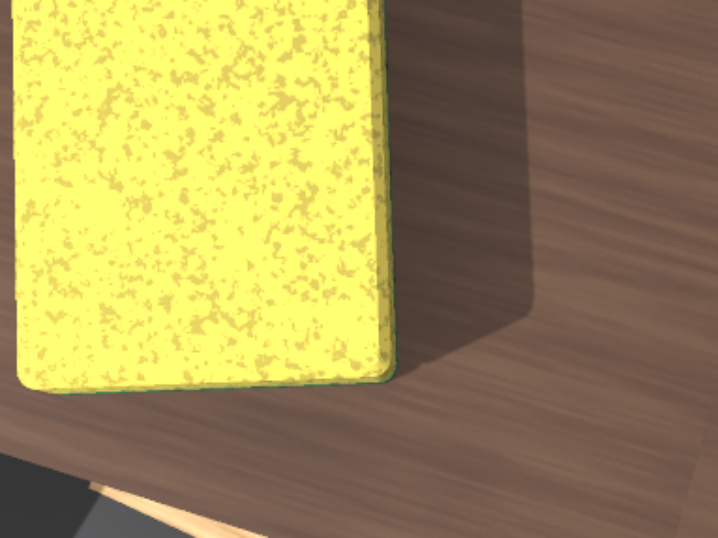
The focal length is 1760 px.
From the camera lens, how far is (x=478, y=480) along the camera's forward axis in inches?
13.79

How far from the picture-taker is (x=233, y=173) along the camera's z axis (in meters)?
0.335

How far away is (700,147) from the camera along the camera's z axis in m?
0.355

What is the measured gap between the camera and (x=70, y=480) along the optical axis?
589 mm

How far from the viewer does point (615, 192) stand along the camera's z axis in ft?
1.165

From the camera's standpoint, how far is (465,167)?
0.358 metres

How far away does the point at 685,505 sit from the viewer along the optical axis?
346 mm

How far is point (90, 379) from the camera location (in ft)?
1.093

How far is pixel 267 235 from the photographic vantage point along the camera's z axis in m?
0.333
